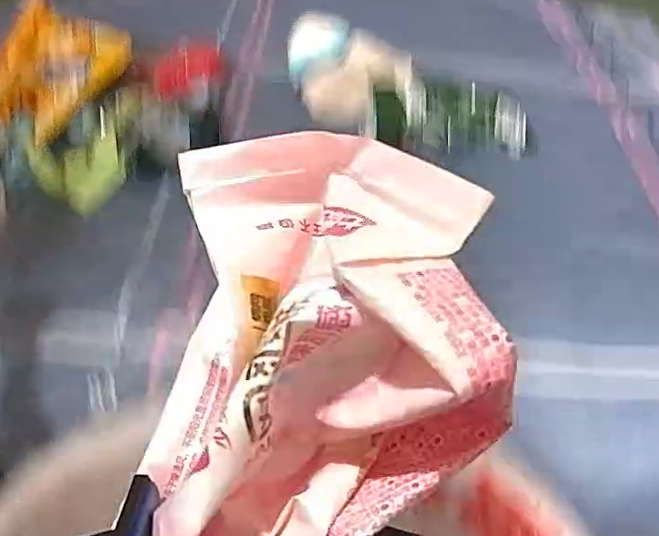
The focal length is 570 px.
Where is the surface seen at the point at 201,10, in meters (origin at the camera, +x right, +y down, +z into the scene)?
(-0.145, -0.319, 0.632)

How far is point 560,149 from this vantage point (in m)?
0.415

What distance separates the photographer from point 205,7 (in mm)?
639

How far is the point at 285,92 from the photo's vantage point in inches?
18.80

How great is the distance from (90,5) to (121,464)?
716 millimetres

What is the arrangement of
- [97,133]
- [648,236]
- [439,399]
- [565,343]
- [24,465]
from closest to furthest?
[439,399] < [24,465] < [565,343] < [648,236] < [97,133]

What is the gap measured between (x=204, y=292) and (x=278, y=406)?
23.2 cm

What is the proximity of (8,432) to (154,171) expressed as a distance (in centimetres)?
21.3

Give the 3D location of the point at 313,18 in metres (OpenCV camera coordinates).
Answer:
(-0.010, -0.277, 0.589)

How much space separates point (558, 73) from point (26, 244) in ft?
1.611

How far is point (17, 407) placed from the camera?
0.279 m

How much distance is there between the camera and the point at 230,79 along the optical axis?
498mm

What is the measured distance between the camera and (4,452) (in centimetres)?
26.7

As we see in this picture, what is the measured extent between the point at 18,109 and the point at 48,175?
0.320 feet

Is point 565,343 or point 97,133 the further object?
point 97,133

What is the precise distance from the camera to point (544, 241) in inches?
13.72

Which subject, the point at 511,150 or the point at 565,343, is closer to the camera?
the point at 565,343

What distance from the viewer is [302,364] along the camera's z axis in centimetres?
9.9

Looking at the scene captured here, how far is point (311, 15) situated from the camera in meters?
0.595

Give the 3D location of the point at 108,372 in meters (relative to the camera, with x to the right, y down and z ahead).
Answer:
(-0.121, 0.056, 0.291)

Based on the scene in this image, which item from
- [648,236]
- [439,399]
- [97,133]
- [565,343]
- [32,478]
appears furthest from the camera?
[97,133]

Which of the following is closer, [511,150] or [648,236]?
[648,236]

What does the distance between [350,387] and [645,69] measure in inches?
23.07
